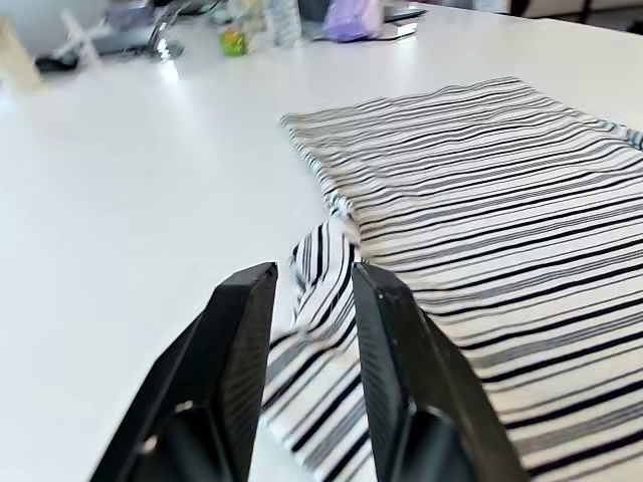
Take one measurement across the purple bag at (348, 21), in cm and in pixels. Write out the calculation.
Real span ~ 12.7 cm
Edge pixels: (325, 21), (382, 21)
Apparent span = 382 - 325 = 57 px
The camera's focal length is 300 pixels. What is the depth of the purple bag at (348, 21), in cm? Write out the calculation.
Depth = focal length * real span / apparent span = 300 * 12.7 / 57 = 66.8 cm
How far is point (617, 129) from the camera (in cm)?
28.5
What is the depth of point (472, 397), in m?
0.056
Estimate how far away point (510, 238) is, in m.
0.205
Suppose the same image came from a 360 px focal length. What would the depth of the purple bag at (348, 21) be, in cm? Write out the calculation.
Depth = focal length * real span / apparent span = 360 * 12.7 / 57 = 80.2 cm
